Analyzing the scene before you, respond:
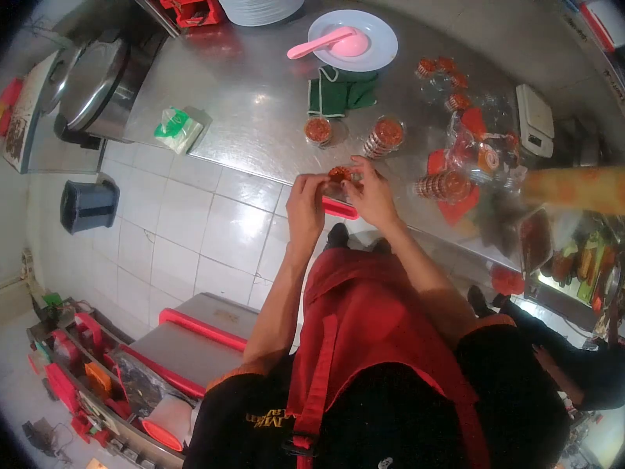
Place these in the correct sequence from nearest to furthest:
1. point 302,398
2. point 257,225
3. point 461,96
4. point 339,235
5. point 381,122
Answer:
point 302,398
point 381,122
point 461,96
point 339,235
point 257,225

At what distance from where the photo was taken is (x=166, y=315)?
1.079m

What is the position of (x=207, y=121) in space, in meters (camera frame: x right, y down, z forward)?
(-0.270, -0.284, 0.520)

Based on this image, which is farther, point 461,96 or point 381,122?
point 461,96

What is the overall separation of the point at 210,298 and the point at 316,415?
158.5 centimetres

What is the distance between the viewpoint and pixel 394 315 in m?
0.331

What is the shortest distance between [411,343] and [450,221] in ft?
1.229

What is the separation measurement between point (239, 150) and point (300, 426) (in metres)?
0.542

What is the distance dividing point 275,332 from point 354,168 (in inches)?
14.49

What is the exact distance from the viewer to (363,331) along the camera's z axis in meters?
0.309

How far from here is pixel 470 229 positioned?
523 mm

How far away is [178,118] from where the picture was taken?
447mm

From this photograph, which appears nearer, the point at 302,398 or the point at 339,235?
the point at 302,398

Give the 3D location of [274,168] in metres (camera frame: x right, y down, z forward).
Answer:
(-0.088, -0.149, 0.528)

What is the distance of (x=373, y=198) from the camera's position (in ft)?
1.379

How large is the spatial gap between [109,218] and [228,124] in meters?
1.718

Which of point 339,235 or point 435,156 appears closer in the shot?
point 435,156

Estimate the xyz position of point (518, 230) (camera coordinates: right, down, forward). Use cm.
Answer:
(50.1, -1.0, 42.9)

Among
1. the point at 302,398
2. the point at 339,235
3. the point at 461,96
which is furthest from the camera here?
the point at 339,235

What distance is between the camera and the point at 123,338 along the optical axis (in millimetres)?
1303

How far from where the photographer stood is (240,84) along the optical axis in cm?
50.9

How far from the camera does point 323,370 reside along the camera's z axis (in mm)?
257

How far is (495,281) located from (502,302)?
48.4 centimetres
